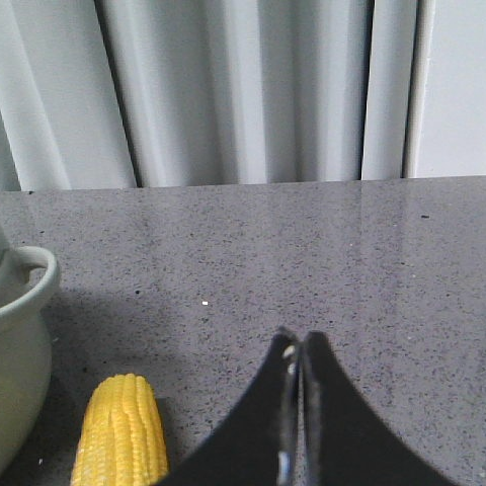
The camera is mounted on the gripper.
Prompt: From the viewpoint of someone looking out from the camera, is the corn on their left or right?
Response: left

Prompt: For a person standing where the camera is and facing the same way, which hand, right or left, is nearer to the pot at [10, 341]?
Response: left

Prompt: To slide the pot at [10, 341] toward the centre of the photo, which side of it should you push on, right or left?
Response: left

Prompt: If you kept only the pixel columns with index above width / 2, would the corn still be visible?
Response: no

